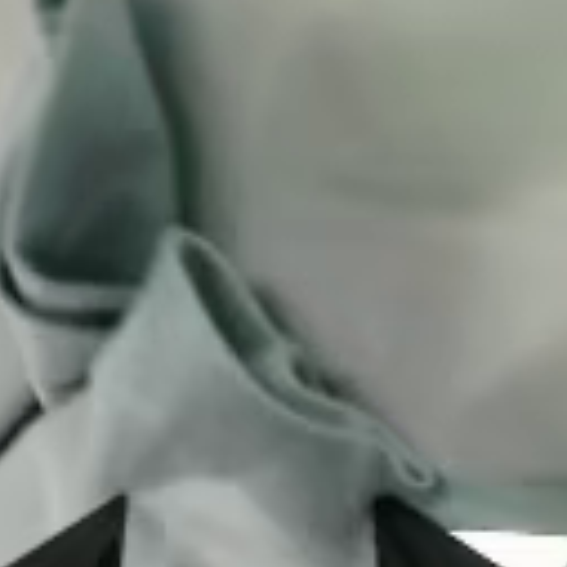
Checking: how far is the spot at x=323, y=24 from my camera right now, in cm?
15.2
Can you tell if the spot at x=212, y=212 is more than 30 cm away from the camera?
no
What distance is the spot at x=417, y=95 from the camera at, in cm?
14.7
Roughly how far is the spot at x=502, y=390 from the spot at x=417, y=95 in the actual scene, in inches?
1.9
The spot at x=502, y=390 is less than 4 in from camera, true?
no
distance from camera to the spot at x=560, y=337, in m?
0.149
